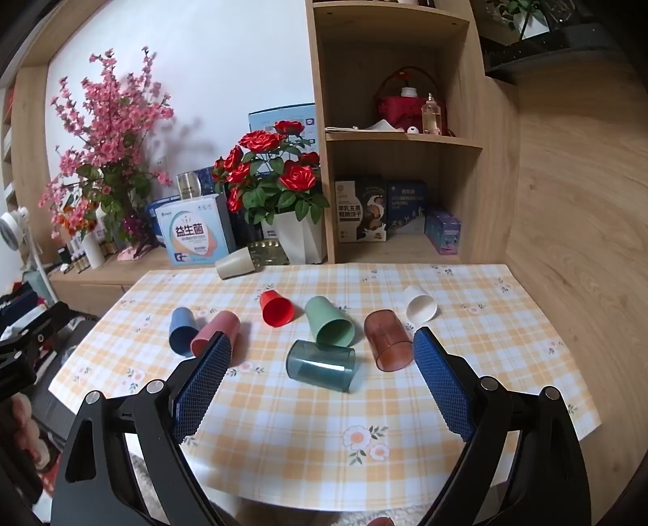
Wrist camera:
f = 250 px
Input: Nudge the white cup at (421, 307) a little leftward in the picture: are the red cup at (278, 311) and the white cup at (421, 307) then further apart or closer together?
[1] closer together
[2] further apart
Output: [1] closer together
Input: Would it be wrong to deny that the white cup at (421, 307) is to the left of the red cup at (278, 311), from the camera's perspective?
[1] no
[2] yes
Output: [1] no
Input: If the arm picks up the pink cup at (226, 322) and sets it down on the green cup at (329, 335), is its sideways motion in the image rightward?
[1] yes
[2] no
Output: [1] yes
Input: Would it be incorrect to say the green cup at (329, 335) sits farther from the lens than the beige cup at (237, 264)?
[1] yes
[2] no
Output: [1] yes
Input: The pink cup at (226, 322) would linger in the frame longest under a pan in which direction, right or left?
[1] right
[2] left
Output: [2] left
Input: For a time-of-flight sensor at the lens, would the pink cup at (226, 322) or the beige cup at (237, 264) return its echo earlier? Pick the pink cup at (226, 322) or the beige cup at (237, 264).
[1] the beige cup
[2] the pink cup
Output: [2] the pink cup
